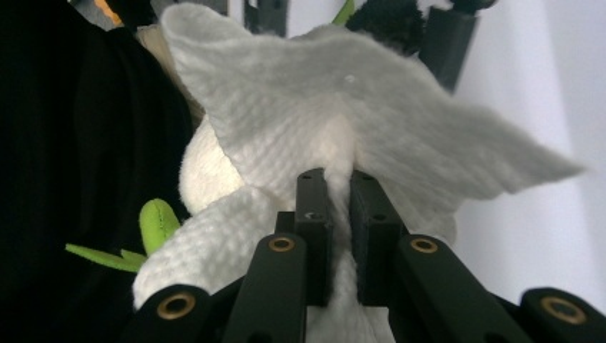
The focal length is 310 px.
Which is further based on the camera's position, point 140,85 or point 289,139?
point 140,85

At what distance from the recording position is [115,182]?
0.277 metres

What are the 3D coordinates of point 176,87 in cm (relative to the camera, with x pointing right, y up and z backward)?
(-14.3, 9.5, -35.2)

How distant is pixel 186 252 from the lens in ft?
0.293

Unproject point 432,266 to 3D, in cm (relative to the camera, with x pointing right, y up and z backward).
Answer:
(2.7, -2.0, -6.5)

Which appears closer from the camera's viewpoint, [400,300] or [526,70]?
[400,300]

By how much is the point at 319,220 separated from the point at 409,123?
0.045m

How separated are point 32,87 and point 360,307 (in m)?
0.292

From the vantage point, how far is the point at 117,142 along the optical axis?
28.1 cm

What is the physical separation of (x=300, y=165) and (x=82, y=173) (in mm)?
238

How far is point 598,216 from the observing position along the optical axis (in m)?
0.199

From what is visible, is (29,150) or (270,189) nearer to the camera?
(270,189)

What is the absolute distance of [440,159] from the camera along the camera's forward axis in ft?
0.305

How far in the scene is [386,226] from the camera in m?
0.076

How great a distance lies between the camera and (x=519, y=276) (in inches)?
7.77

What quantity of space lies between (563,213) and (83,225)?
1.184 feet

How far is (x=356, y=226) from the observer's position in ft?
0.286

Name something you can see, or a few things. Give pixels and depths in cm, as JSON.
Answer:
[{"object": "white wet wipe", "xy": [343, 122], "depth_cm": 10.6}]
